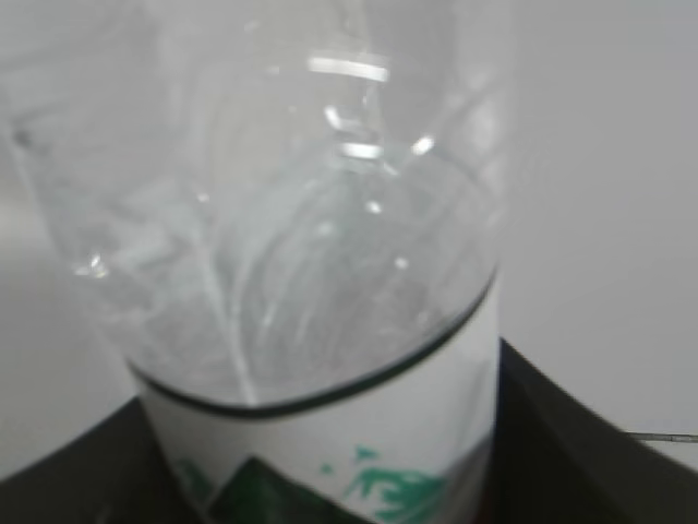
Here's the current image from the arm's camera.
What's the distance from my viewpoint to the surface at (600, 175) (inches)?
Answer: That's 12.5 in.
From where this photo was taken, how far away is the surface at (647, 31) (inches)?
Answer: Maybe 12.6 in.
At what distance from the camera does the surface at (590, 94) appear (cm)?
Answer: 32.0 cm or so.
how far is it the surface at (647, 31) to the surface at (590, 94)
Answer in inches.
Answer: Close to 2.0 in.
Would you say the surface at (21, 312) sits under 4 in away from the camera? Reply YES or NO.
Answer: NO
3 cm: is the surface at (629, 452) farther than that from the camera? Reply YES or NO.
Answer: YES
